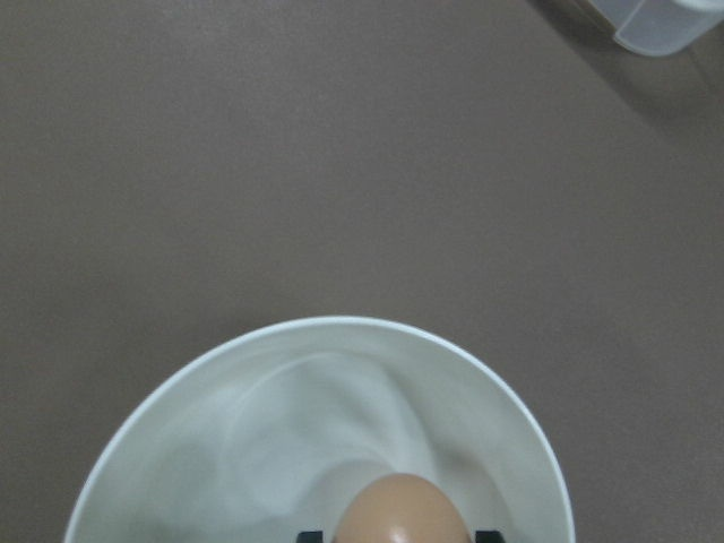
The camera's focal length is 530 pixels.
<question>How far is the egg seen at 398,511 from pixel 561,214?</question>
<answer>approx. 11.6 cm</answer>
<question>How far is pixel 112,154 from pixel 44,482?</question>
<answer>approx. 10.8 cm</answer>
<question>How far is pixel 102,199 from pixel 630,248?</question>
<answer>approx. 18.5 cm</answer>
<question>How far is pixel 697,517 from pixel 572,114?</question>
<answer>approx. 14.9 cm</answer>
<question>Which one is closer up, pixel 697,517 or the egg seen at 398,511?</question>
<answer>the egg seen at 398,511</answer>
